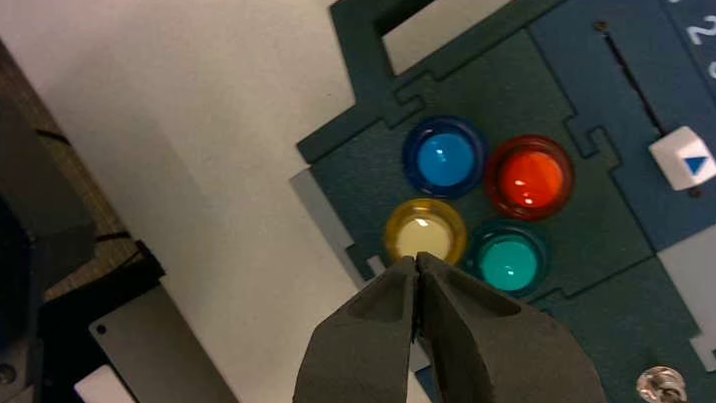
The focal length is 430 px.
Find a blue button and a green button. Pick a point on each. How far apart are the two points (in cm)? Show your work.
Blue button: at (445, 152), depth: about 15.9 cm
Green button: at (510, 263), depth: about 16.2 cm
Gap across the image: about 4.9 cm
Depth gap = 16.2 - 15.9 = 0.3 cm
Straight-line distance = sqrt(gap across the image^2 + depth gap^2) = sqrt(4.9^2 + 0.3^2) = 4.9 cm
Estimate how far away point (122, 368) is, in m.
0.406
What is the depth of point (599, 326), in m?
0.170
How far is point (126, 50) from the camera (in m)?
0.270
